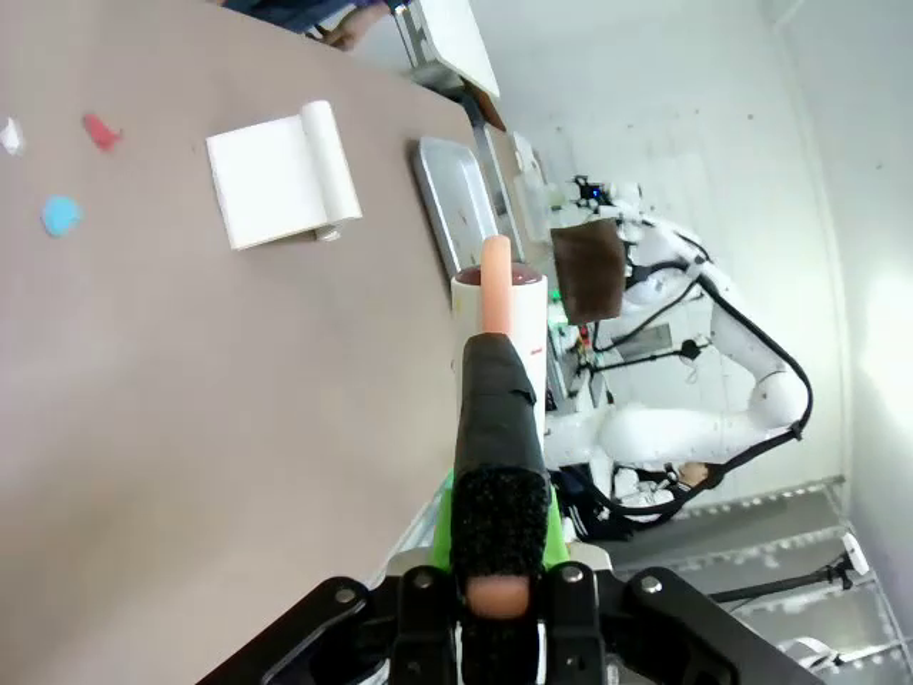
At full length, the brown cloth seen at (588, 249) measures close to 6.3 inches.
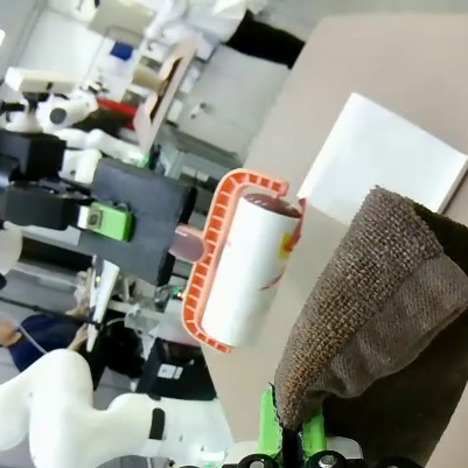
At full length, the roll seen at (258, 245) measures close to 4.4 inches.
